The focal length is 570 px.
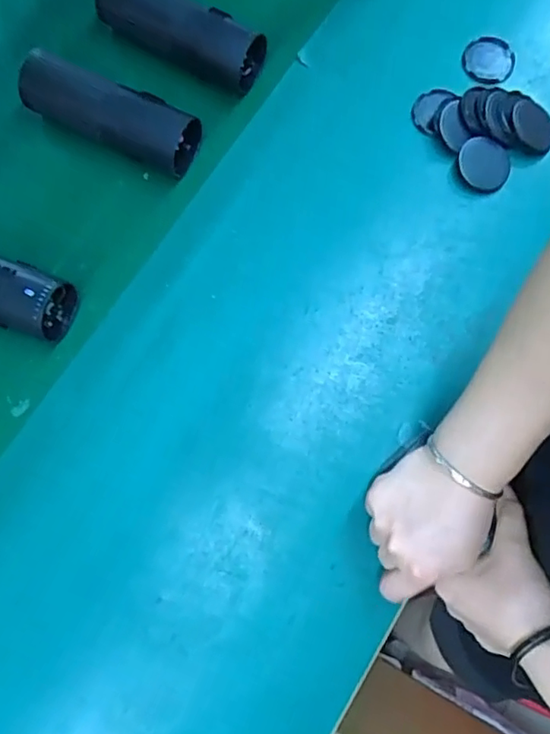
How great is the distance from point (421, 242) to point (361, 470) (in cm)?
21.7

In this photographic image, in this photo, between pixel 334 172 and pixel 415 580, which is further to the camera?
pixel 334 172

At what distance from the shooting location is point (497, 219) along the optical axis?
0.53m

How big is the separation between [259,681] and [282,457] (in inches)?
6.88

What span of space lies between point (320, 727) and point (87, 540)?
0.762ft

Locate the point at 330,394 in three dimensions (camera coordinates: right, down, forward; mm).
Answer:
(48, 24, 493)

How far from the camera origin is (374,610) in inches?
17.63

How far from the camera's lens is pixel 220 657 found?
17.63 inches

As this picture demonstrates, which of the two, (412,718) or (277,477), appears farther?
(412,718)

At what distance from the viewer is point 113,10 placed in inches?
21.54

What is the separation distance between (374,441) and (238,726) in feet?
0.80

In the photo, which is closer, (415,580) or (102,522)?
(415,580)

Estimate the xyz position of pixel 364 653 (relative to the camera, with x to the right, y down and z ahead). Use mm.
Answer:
(70, 224, 444)

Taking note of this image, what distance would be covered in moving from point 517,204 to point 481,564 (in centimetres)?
32.8

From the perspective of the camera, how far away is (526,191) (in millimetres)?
533

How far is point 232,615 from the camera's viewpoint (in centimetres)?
45.6

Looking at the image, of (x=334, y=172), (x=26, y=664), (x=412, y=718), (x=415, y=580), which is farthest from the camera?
(x=412, y=718)

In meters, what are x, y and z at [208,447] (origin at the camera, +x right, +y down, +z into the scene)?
(-0.056, 0.068, 0.480)

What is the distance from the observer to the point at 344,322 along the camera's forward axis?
19.98 inches

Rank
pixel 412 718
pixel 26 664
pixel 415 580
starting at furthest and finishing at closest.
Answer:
pixel 412 718, pixel 26 664, pixel 415 580

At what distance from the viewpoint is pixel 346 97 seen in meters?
0.56

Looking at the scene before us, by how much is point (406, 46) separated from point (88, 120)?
1.062ft

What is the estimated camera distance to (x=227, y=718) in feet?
1.43
